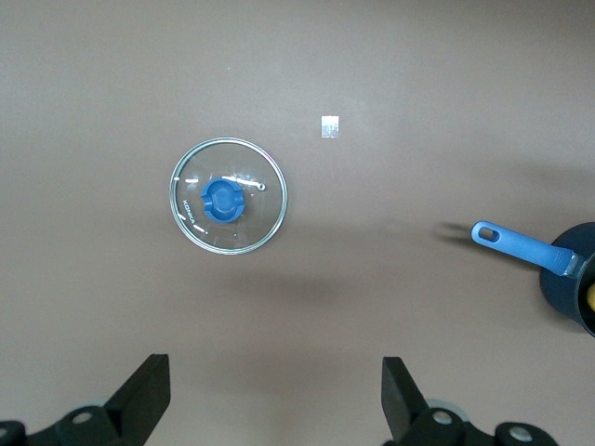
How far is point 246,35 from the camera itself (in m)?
0.486

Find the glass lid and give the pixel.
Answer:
(228, 195)

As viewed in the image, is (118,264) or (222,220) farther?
(118,264)

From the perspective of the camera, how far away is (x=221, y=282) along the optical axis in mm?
552

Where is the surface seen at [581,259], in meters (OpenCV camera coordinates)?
(0.373, 0.043, 0.473)

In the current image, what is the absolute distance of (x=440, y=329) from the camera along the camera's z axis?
0.572m

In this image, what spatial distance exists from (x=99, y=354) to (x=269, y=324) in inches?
10.96

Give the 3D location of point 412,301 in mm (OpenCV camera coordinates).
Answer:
(175, 116, 562)

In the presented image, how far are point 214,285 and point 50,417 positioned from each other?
0.363m

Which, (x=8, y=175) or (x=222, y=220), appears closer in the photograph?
(x=222, y=220)

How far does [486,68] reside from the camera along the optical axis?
0.499 metres

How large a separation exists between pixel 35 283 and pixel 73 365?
145 mm

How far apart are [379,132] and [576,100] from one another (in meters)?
0.284

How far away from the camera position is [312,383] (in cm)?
58.7

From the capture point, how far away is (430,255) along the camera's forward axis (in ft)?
1.799

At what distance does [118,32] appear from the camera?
483 millimetres

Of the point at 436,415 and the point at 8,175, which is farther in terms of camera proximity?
the point at 8,175

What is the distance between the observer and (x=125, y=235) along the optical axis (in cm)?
53.6
